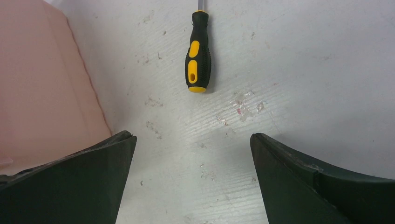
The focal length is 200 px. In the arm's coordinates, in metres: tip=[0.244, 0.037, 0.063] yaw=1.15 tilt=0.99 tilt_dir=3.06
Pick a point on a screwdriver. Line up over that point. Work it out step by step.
Screwdriver: pixel (198, 51)
Going straight down, the gripper lands at: (219, 132)
Error right in the image ≈ -0.014 m
Error up in the image ≈ 0.078 m
Image right, in the arm's axes = (cos(yaw), sin(yaw)) = (cos(1.15), sin(1.15)) = (0.408, 0.913)
Image up, in the arm's axes = (-sin(yaw), cos(yaw)) = (-0.913, 0.408)
Move = error right × image right + error up × image up = -0.014 × (0.408, 0.913) + 0.078 × (-0.913, 0.408) = (-0.077, 0.019) m
New position = tip + move = (0.244, 0.037) + (-0.077, 0.019) = (0.167, 0.056) m
Distance to move = √((-0.077)² + 0.019²) = 0.079 m
Already lined up (within 0.02 m)? 0.079 ≥ 0.02, so no
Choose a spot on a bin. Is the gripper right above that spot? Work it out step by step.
Bin: pixel (37, 84)
Going straight down, the gripper lands at: (219, 132)
Error right in the image ≈ -0.161 m
Error up in the image ≈ 0.047 m
Image right, in the arm's axes = (cos(yaw), sin(yaw)) = (cos(1.15), sin(1.15)) = (0.408, 0.913)
Image up, in the arm's axes = (-sin(yaw), cos(yaw)) = (-0.913, 0.408)
Move = error right × image right + error up × image up = -0.161 × (0.408, 0.913) + 0.047 × (-0.913, 0.408) = (-0.109, -0.128) m
New position = tip + move = (0.244, 0.037) + (-0.109, -0.128) = (0.135, -0.091) m
Distance to move = √((-0.109)² + (-0.128)²) = 0.168 m
Lined up (within 0.02 m)? 0.168 ≥ 0.02, so no
